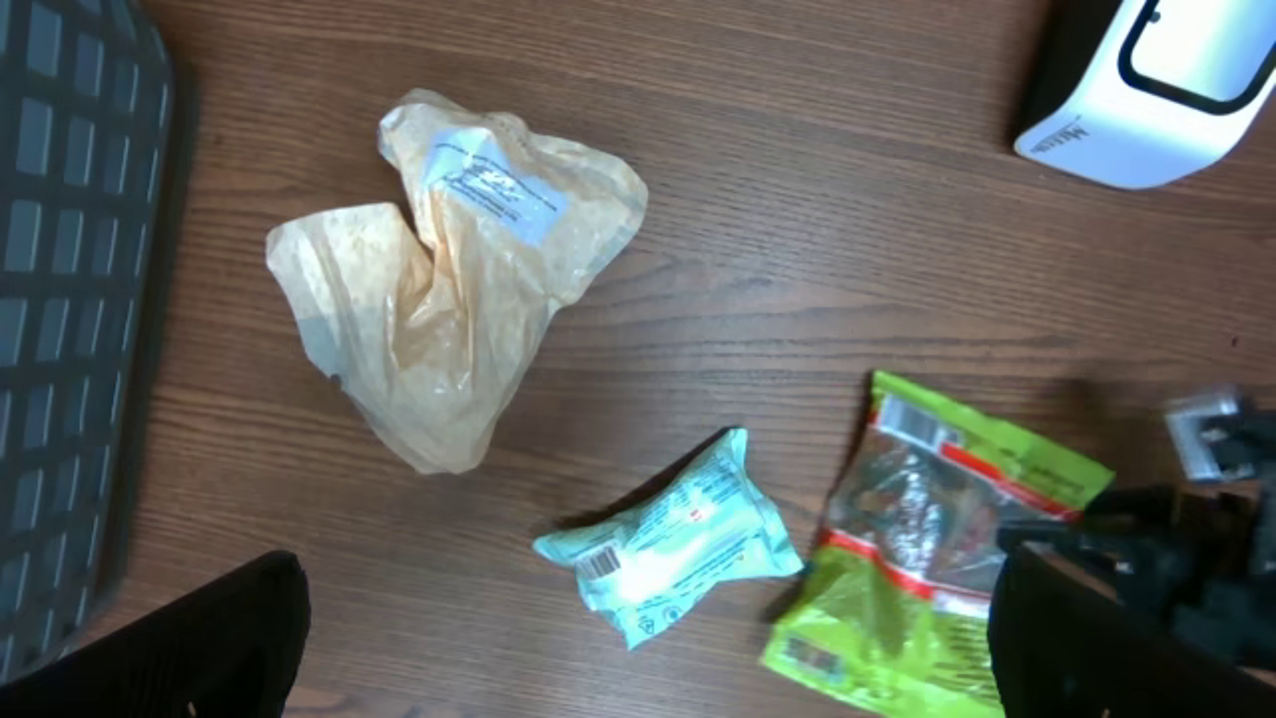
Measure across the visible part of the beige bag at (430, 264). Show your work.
Real size ≈ 15.9 cm
Opposite edges: (346, 389), (525, 126)
Size in the image = sqrt((525 - 346)^2 + (389 - 126)^2) = 318 px
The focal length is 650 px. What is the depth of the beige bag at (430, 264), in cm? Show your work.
Distance = focal length * real size / size in the image = 650 * 15.9 / 318 = 32.5 cm
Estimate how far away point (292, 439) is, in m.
0.365
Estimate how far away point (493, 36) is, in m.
0.357
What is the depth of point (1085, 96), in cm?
31.7
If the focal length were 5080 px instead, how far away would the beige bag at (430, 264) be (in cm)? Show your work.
Distance = focal length * real size / size in the image = 5080 * 15.9 / 318 = 254.0 cm
